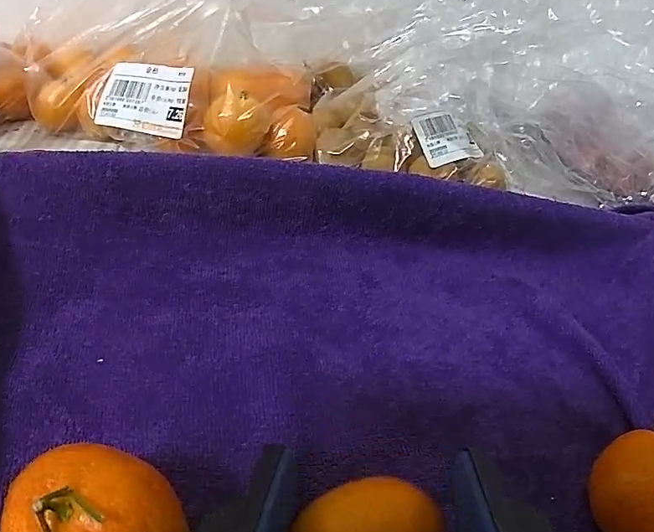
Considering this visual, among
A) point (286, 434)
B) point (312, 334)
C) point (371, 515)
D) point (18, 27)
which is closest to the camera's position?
point (371, 515)

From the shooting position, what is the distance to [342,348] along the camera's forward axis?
172 mm

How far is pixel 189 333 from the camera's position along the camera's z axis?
0.537ft

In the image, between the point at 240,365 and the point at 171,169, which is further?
the point at 171,169

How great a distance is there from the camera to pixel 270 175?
195 mm

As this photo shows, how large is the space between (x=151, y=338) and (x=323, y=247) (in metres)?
0.078

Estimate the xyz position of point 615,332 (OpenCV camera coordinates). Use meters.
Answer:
(0.127, 0.027, 0.201)

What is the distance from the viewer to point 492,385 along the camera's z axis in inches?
6.73

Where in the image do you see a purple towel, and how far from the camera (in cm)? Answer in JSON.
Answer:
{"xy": [301, 291], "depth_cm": 18.9}

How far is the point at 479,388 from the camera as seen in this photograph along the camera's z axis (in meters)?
0.169

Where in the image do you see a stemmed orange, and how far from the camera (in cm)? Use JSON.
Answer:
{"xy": [82, 513], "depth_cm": 7.8}

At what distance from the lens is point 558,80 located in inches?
9.42

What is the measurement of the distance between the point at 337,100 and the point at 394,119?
33 millimetres

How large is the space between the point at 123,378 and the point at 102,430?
0.76 inches

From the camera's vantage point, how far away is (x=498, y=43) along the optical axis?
0.248m

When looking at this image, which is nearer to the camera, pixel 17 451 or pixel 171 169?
pixel 17 451

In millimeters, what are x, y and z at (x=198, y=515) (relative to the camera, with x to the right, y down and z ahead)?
(-34, 62, 116)

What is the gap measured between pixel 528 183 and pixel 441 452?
0.187 metres

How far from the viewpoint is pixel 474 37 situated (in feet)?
0.829
